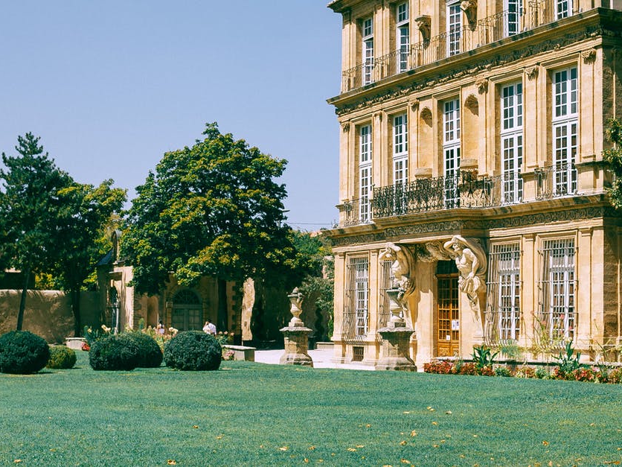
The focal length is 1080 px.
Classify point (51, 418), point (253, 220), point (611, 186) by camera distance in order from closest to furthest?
point (51, 418)
point (611, 186)
point (253, 220)

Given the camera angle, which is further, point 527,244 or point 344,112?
point 344,112

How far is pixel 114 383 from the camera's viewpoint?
22059 millimetres

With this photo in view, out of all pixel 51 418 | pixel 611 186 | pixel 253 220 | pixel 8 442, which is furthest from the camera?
pixel 253 220

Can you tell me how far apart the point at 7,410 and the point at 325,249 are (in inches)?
1891

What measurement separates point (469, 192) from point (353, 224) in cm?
643

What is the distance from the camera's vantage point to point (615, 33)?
26043 mm

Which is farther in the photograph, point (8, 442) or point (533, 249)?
point (533, 249)

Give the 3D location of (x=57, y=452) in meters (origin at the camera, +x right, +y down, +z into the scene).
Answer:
(-2.64, 2.28, 11.33)

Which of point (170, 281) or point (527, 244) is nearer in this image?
point (527, 244)

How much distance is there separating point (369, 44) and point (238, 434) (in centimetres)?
2474

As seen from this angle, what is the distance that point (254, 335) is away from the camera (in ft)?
182

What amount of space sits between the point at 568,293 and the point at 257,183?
26320 mm

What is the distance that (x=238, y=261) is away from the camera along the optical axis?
161 feet

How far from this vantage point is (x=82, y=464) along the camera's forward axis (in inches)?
414

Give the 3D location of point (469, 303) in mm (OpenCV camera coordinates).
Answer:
(4365, 1922, 29604)

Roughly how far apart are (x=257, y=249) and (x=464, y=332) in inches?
844

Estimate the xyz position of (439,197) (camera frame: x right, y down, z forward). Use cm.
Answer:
(371, -105, 3112)

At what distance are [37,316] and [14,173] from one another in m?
7.66

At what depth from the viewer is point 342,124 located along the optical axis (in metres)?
36.7

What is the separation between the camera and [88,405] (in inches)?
660

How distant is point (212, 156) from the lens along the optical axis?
166 ft

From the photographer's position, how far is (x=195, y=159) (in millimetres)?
51151
